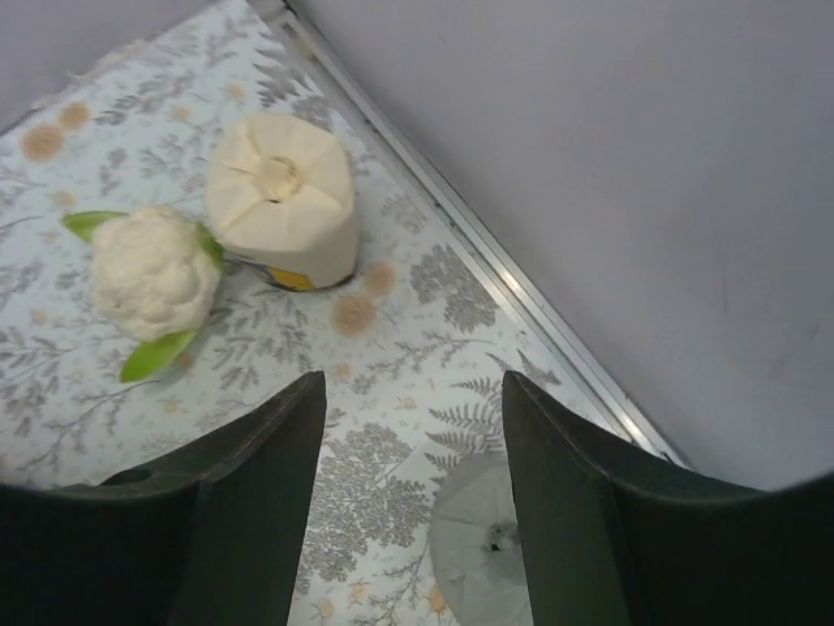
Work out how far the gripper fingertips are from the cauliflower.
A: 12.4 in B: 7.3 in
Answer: A
